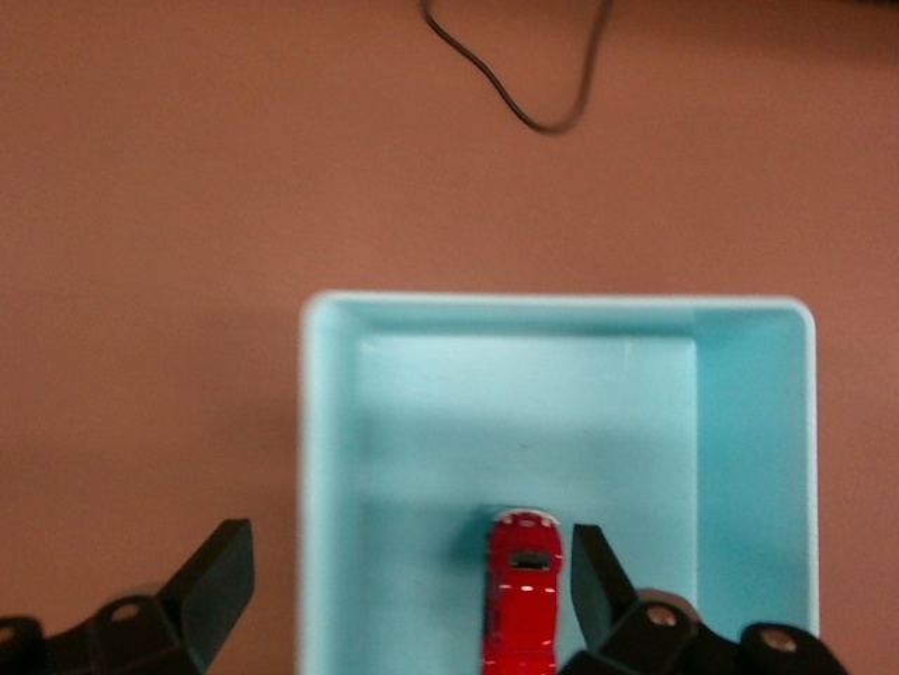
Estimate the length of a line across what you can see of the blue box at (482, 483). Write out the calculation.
Actual size ~ 24.3 cm
Endpoints: (301, 483), (815, 483)
Size in pixels = 815 - 301 = 514 px
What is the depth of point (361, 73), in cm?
35.8
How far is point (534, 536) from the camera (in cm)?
32.0
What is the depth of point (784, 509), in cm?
27.1
